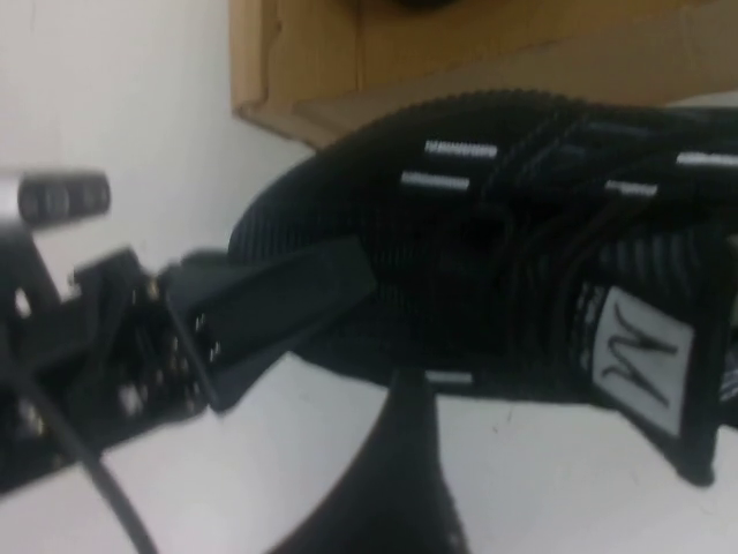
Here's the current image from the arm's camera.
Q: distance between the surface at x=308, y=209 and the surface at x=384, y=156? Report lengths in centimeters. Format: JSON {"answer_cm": 3.7}
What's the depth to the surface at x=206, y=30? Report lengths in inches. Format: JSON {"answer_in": 22.4}
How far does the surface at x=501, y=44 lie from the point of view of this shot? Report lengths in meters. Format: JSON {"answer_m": 0.424}
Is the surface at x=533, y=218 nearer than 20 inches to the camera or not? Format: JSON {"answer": true}
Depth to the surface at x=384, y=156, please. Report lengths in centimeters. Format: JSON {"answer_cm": 24.4}
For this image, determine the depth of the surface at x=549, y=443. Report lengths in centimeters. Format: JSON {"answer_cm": 40.3}
